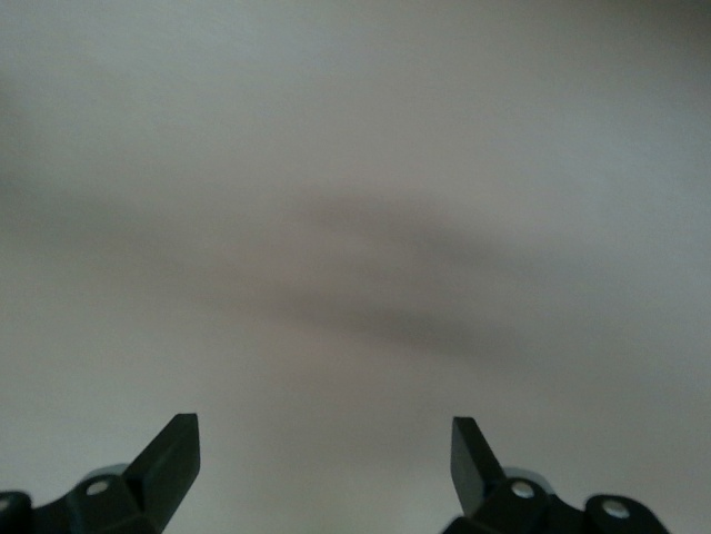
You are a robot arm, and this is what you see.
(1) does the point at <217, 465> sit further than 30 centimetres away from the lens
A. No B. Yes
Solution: B
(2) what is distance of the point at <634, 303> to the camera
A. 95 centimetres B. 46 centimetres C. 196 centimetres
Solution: B
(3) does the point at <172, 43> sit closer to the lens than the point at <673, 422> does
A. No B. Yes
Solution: B
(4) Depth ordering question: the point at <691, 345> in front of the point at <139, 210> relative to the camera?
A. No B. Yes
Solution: A
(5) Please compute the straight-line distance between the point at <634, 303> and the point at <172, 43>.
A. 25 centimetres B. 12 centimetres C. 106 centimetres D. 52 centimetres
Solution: D
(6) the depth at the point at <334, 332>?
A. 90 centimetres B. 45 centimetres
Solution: B
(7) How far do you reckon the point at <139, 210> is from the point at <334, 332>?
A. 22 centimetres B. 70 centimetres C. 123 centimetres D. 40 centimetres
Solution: A
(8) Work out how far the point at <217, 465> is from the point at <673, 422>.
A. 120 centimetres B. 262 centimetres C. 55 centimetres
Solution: C
